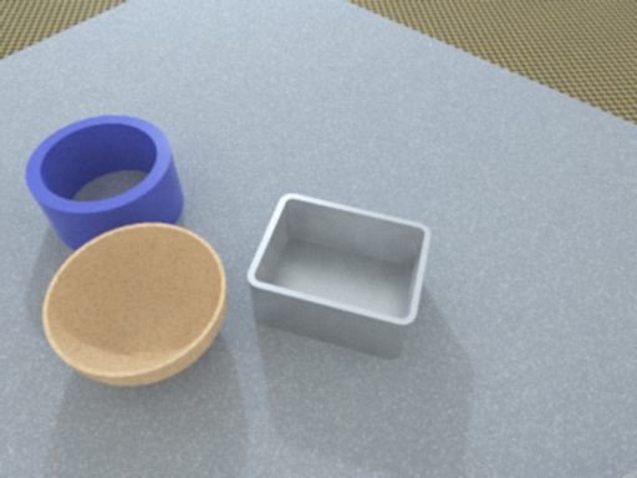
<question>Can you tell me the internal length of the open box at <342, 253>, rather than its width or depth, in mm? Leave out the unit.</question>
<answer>91</answer>
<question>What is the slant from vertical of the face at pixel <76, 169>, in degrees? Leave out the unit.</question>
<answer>0</answer>
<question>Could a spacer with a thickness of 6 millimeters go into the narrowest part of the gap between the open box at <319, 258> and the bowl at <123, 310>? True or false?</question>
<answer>true</answer>
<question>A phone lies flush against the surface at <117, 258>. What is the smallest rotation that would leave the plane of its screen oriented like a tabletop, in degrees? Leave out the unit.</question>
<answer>69</answer>
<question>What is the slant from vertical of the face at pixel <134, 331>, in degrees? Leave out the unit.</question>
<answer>90</answer>
